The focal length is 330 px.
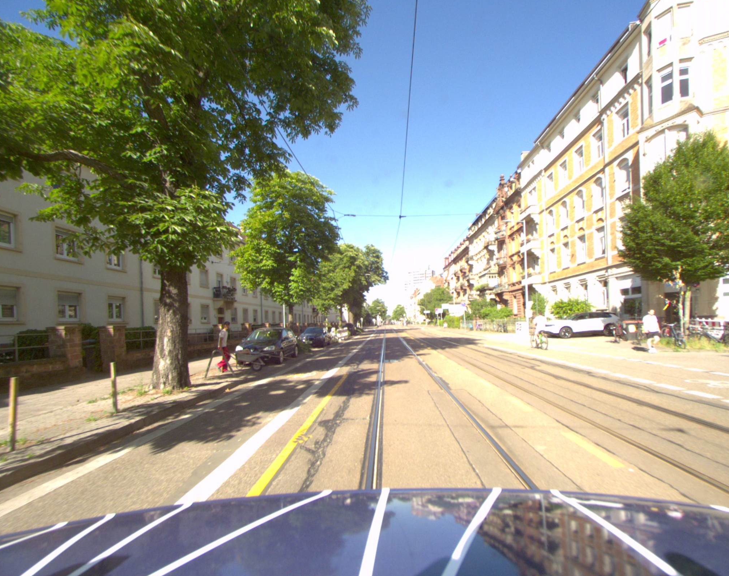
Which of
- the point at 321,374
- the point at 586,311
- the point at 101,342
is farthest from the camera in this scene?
the point at 586,311

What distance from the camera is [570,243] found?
95.4 feet

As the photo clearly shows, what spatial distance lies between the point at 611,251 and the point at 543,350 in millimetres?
14128

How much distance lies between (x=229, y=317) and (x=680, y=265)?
108 feet

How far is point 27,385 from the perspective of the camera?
8.68m

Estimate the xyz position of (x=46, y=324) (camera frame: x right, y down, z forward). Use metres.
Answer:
(-14.07, 1.73, 15.60)

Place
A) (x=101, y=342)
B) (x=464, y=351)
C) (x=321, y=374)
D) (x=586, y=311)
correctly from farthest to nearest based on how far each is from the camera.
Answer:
(x=586, y=311) > (x=464, y=351) > (x=101, y=342) > (x=321, y=374)

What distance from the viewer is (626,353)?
1283cm

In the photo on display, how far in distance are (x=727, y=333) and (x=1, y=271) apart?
2906 cm

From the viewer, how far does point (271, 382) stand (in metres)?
9.78

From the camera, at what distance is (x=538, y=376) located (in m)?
8.43

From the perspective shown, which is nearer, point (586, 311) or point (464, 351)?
point (464, 351)

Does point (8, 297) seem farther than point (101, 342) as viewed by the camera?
Yes

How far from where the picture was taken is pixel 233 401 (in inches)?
295

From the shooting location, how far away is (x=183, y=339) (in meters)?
7.80

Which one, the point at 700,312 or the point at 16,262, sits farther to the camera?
the point at 700,312

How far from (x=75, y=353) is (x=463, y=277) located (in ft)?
224

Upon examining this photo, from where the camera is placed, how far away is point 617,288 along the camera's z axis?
22.8 meters

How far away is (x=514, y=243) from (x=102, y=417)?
4500cm

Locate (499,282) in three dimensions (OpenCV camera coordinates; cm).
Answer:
(1885, -70, 4433)

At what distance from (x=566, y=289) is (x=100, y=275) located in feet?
115

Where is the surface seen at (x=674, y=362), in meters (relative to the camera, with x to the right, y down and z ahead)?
(10.02, 2.37, 9.72)

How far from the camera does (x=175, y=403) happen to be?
6.95m
